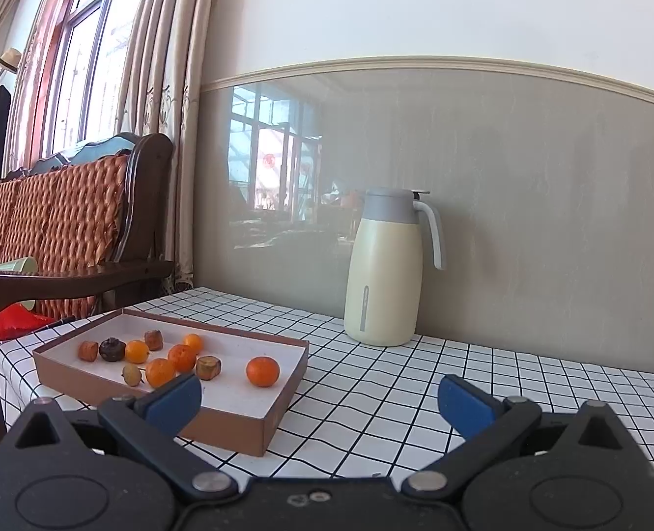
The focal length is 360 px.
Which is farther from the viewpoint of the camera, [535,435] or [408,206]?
[408,206]

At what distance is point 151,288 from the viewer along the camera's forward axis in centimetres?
87.2

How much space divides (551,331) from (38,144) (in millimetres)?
2473

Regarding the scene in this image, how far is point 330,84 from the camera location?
75.3 cm

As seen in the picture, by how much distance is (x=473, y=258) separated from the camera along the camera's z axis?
67.0cm

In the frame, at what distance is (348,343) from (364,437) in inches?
10.67

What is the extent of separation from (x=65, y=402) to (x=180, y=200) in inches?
26.11

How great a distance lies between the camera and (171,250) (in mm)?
925

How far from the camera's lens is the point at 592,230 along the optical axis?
1.843 feet

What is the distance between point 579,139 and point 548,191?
12.9 centimetres

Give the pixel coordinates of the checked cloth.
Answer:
[477,375]

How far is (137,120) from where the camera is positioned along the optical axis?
35.83 inches

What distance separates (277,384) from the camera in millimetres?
459

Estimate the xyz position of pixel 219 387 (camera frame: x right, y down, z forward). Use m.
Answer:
(-0.137, 0.154, 0.437)

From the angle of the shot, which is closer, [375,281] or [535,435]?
[535,435]

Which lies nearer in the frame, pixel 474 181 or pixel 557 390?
pixel 557 390

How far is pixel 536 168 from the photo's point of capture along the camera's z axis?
1.964 feet

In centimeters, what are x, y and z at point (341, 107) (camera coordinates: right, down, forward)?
(3.3, -34.4, 75.0)
